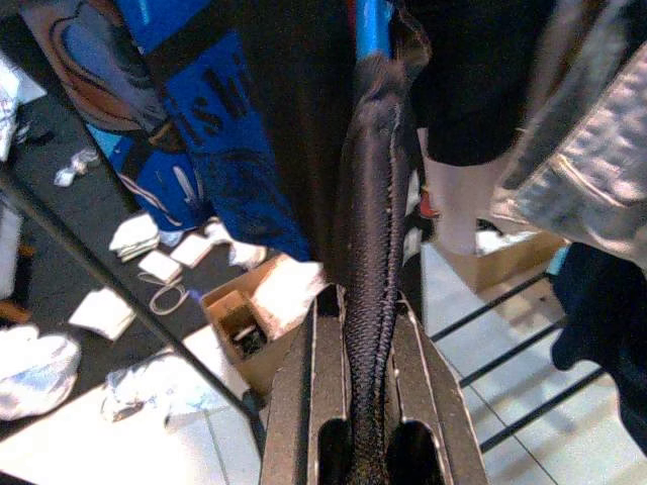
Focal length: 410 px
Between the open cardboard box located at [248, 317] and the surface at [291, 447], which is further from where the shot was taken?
the open cardboard box located at [248, 317]

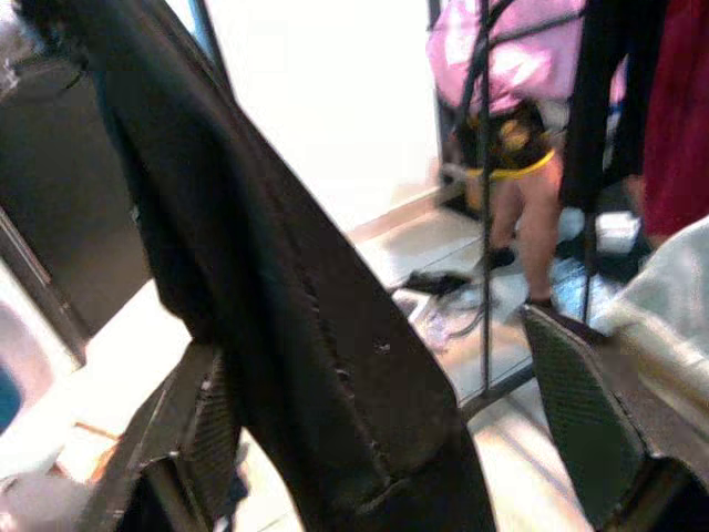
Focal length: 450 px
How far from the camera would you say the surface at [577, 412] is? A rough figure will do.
~3 inches

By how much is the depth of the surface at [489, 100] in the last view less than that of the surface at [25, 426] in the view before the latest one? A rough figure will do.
14 inches

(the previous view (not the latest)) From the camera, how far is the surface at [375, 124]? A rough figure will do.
~4 inches

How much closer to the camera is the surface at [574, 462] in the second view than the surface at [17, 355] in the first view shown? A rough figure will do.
37 inches

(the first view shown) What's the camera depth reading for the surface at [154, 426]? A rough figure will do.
~40 inches

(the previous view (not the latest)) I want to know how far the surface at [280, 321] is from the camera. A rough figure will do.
~37 inches

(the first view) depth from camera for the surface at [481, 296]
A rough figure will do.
~41 inches

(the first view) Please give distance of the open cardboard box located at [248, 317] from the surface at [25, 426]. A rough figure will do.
~26 inches

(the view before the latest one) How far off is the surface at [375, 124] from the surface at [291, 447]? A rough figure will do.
~3 inches

